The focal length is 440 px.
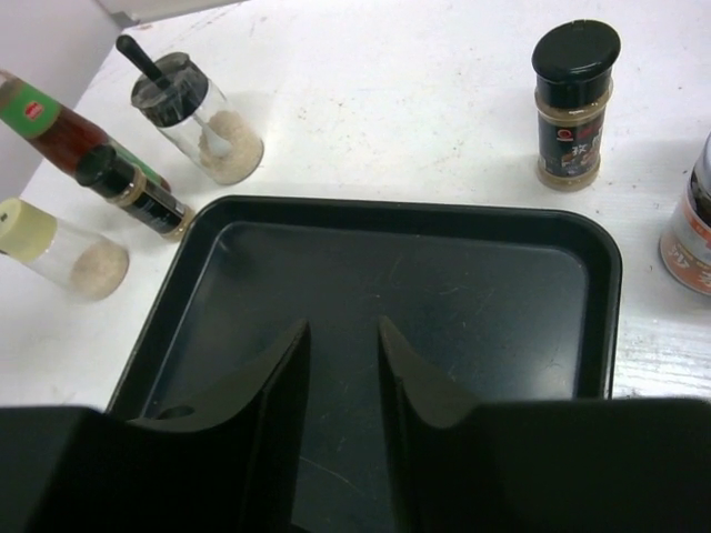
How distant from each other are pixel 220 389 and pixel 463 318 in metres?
0.226

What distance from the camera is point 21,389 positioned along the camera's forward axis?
42.4cm

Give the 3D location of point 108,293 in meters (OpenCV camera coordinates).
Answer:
(-0.249, 0.023, 0.433)

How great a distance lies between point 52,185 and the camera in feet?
1.865

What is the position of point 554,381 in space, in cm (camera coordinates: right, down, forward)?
(11.6, 6.5, 25.5)

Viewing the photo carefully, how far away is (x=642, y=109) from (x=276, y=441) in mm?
345

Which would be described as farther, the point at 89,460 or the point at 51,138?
the point at 51,138

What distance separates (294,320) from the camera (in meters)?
0.340

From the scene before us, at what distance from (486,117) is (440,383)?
1.039 feet

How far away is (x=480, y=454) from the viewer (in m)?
0.033

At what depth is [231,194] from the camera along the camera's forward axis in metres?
0.393

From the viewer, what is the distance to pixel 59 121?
36.2 cm

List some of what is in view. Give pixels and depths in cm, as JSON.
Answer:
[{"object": "tray", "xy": [444, 300], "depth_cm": 30.2}]

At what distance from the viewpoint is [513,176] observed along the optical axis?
1.060ft

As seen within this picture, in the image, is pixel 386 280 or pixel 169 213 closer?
pixel 386 280

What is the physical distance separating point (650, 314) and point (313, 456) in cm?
22.5

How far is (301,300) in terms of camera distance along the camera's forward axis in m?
0.346

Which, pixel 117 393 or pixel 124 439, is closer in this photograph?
pixel 124 439
